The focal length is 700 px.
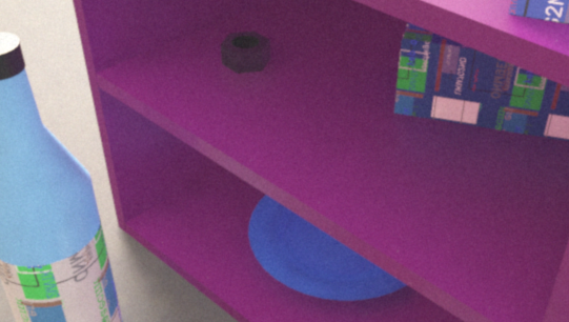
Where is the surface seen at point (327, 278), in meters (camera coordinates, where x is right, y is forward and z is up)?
(0.040, 0.654, -0.109)

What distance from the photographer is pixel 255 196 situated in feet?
2.50

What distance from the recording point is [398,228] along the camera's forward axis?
46.2 centimetres

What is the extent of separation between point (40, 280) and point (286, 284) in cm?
22.0

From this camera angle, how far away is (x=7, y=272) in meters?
0.51

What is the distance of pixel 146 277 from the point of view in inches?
27.21

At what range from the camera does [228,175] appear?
0.79 metres

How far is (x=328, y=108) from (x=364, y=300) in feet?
0.62

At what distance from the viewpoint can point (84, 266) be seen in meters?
0.52

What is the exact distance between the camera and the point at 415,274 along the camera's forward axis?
1.412 ft

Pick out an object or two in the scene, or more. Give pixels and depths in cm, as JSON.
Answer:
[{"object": "bottle", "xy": [44, 232], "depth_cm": 48.3}, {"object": "nut", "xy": [245, 52], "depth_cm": 61.1}]

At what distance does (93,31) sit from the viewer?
0.60 metres

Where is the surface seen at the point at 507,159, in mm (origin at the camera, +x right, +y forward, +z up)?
(170, 520, 1)
